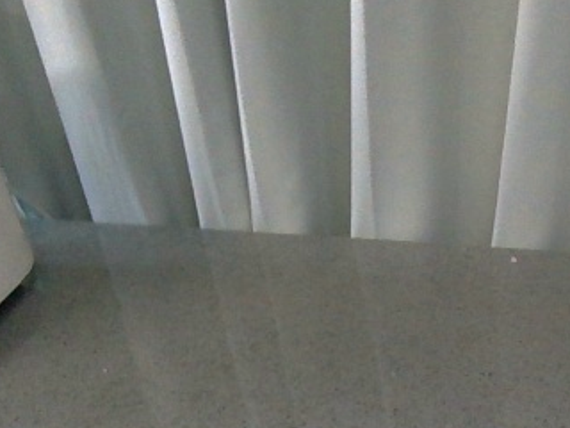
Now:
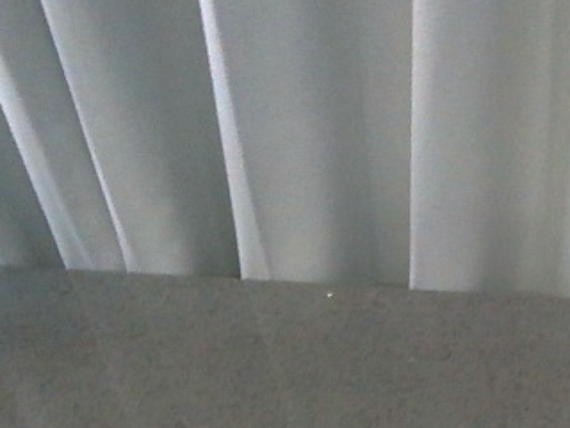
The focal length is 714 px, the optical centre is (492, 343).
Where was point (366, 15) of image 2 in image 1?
[475, 23]
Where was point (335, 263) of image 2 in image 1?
[430, 225]
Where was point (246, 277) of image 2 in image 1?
[355, 236]
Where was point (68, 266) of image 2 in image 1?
[203, 226]
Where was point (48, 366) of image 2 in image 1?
[211, 295]
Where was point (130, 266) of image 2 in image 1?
[257, 226]
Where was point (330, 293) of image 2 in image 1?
[428, 248]
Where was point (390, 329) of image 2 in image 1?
[481, 274]
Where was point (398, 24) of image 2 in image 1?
[500, 30]
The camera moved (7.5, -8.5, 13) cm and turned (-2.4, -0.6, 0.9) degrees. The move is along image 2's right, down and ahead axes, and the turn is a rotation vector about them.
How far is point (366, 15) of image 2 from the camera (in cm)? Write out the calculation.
Match in image 1: (475, 23)
Lens distortion: small
Without the rotation = (475, 23) rotated by (2.4, 0.6, -0.9) degrees = (477, -13)
Disparity in x = 477 - 366 = 111 px
Pixels from centre = 477 - 492 = -15 px
Depth = (focal length × move right - pixels from centre × move ahead) / disparity = (714 × 7.5 - (-15) × 13) / 111 = (5355 - (-195)) / 111 = 5550 / 111 = 50.0 cm
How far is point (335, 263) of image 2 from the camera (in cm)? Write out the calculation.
Match in image 1: (430, 225)
Lens distortion: small
Without the rotation = (430, 225) rotated by (2.4, 0.6, -0.9) degrees = (435, 195)
Disparity in x = 435 - 335 = 100 px
Pixels from centre = 435 - 492 = -57 px
Depth = (focal length × move right - pixels from centre × move ahead) / disparity = (714 × 7.5 - (-57) × 13) / 100 = (5355 - (-741)) / 100 = 6096 / 100 = 61.0 cm
